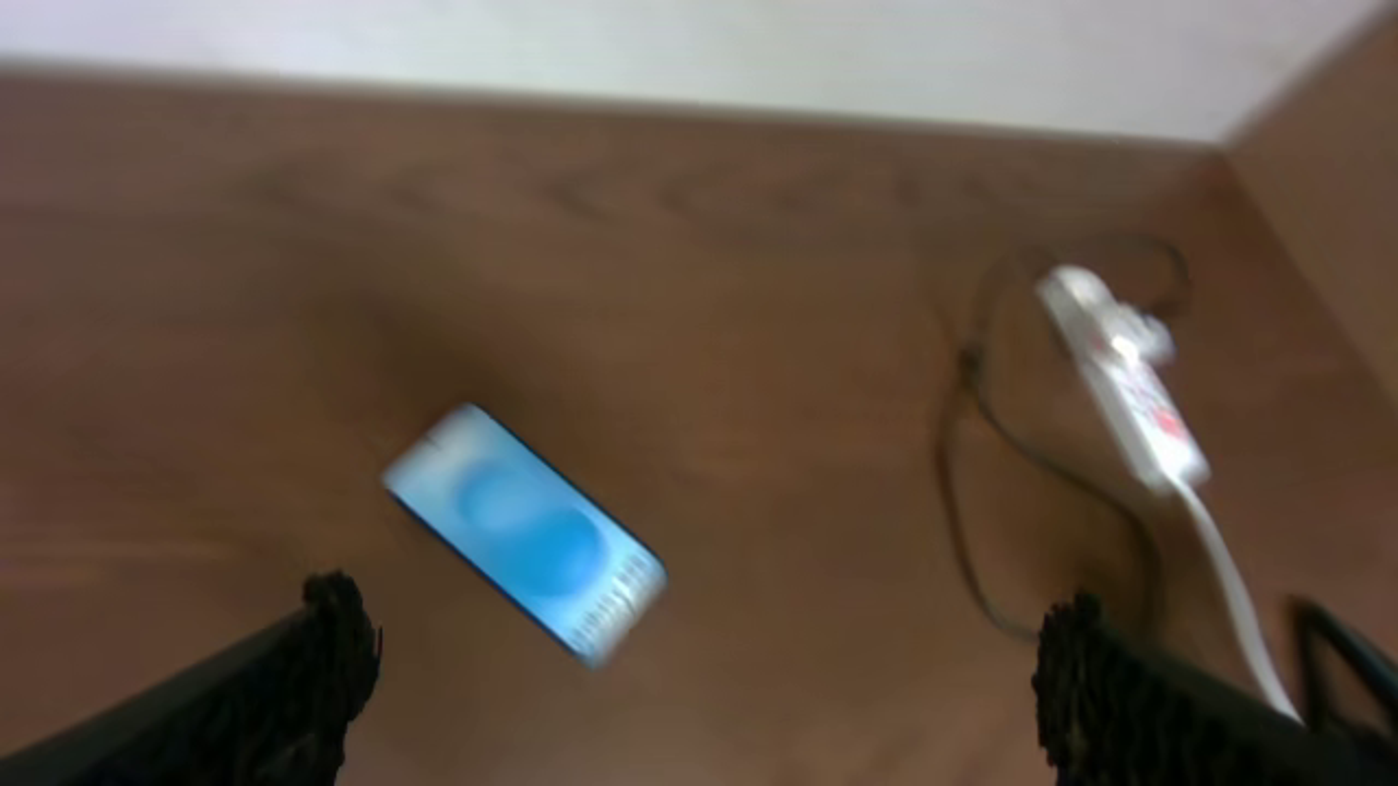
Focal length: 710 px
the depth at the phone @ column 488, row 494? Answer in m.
0.421
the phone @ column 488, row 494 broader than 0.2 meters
No.
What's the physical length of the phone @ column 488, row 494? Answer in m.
0.164
